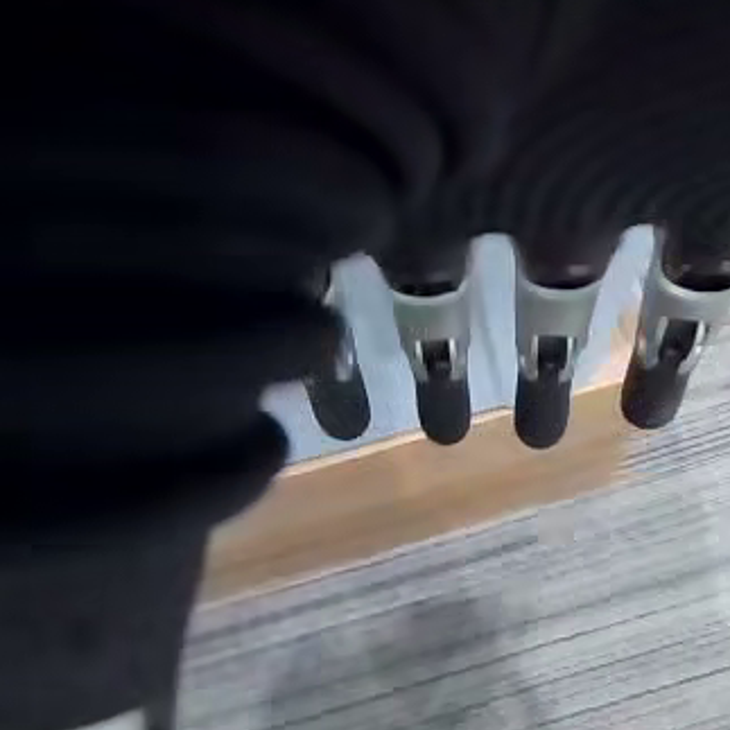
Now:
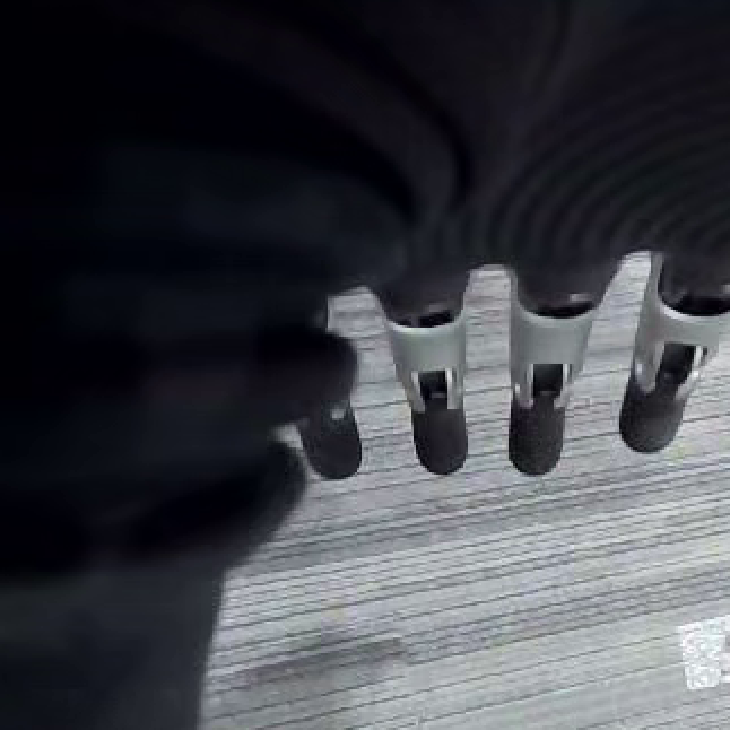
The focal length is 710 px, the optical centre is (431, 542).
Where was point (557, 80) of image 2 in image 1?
on the gripper
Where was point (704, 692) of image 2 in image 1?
out of view
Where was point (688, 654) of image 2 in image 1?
out of view
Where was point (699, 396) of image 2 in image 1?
out of view
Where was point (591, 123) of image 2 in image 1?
on the gripper
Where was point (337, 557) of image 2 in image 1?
out of view
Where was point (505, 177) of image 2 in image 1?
on the gripper
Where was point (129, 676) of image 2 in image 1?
on the gripper
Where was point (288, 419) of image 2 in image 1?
on the gripper
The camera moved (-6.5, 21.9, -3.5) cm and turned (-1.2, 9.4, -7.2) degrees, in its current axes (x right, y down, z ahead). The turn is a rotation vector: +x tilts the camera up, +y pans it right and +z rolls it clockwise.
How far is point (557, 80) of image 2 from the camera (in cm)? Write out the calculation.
Match in image 1: it moves with the camera, so can't triangulate
Depth by eye ≈ 6.0 cm
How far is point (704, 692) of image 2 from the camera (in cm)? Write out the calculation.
Match in image 1: out of view, so can't triangulate
Depth by eye ≈ 57.8 cm
